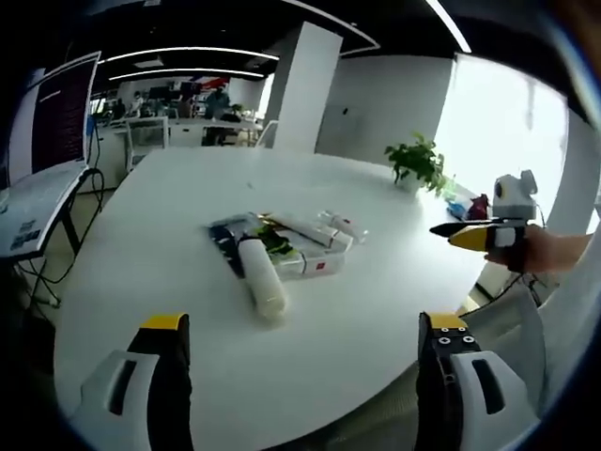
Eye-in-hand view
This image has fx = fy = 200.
How wide does the hand have to open to take the white bottle at pixel 260,277? I need it in m. Roughly is fine. Leave out the unit.
=> 0.04
Give the 3D distance separating the flat white box at pixel 315,260 and the round white table at pixel 140,282. I need it in m. Roughly is fine. Leave out the unit.
=> 0.29
Determine whether the dark packet at pixel 227,238 or the potted plant at pixel 419,162 is closer to the camera.
=> dark packet
Checking: how far is the round white table at pixel 140,282 from my camera right now? I need it in m. Roughly is fine. Leave out the unit.
=> 0.21
